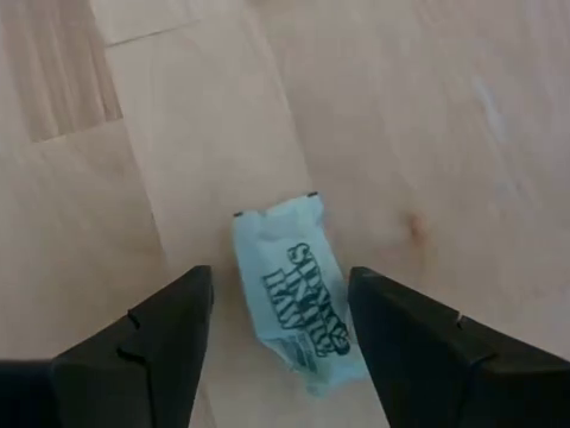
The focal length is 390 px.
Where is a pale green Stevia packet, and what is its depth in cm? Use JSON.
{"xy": [297, 299], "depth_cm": 10.0}
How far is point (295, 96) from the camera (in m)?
0.108
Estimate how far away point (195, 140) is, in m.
0.105
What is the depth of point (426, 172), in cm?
11.1
